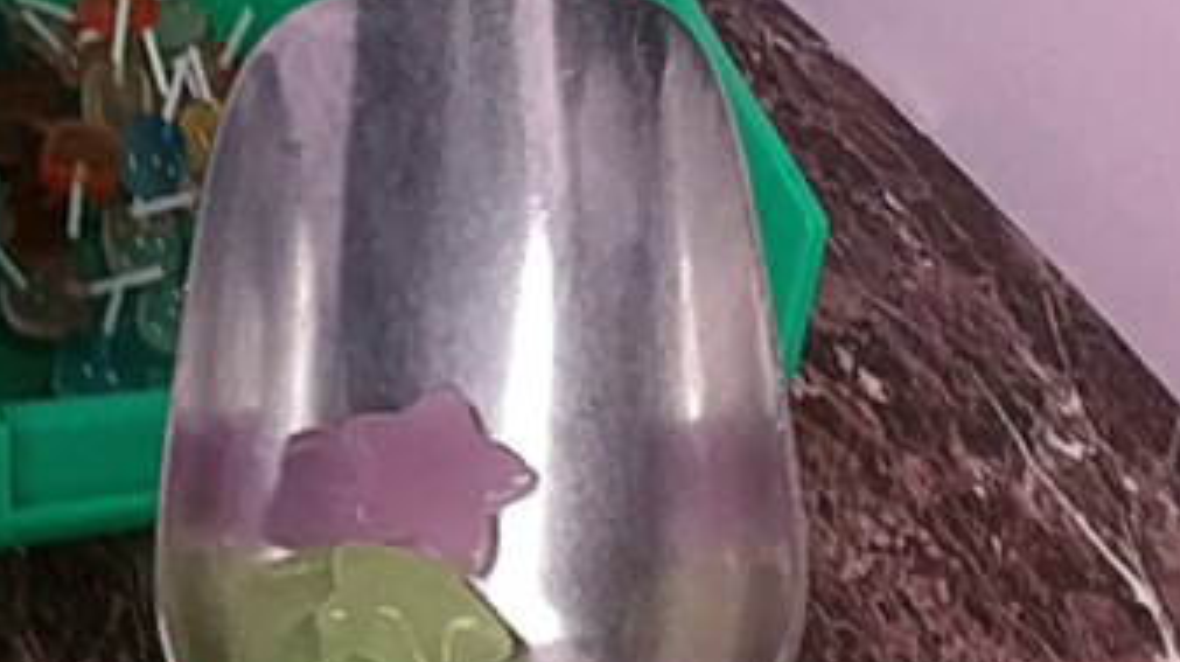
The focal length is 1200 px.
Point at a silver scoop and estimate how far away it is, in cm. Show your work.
Location: (477, 180)
Edge pixels: (159, 569), (803, 569)
Span in pixels = 803 − 159 = 644 px
Physical span ≈ 5.6 cm
Depth = focal length × physical span / span in pixels = 1200 × 5.6 / 644 = 10.4 cm
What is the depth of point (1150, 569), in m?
0.429
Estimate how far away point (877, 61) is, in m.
0.570
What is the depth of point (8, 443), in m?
0.211
